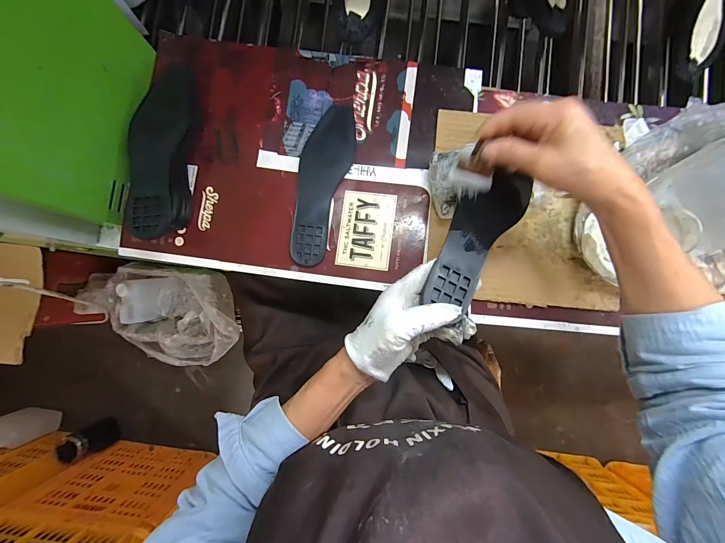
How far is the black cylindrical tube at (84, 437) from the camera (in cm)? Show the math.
Opposite edges: (56, 456), (120, 426)
Actual span ≈ 24.1 cm
Apparent span = √((120 - 56)² + (456 - 426)²) = 71 px
Focal length ≈ 310 px
Depth = focal length · actual span / apparent span = 310 · 24.1 / 71 = 105.2 cm
